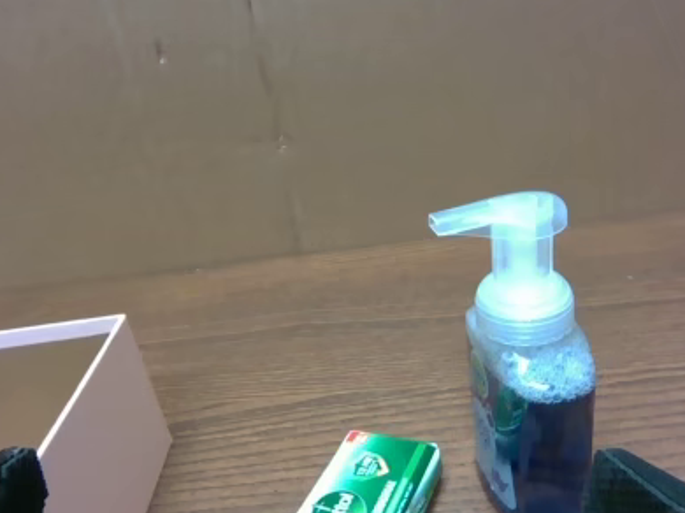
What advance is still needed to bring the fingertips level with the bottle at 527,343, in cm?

Roughly 13.0 cm.

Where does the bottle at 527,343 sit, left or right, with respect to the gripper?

Going by the photo, right.

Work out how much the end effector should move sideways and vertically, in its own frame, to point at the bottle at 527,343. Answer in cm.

Move 9.1 cm right and 5.2 cm down.

